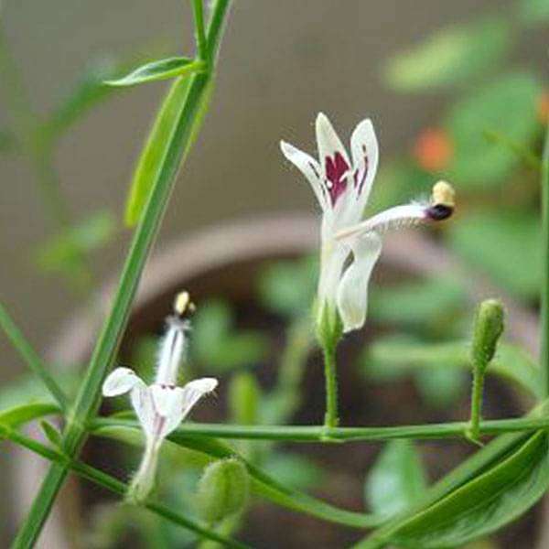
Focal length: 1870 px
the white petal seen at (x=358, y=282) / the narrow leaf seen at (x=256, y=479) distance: 0.017 meters
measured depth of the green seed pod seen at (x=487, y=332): 0.125 meters
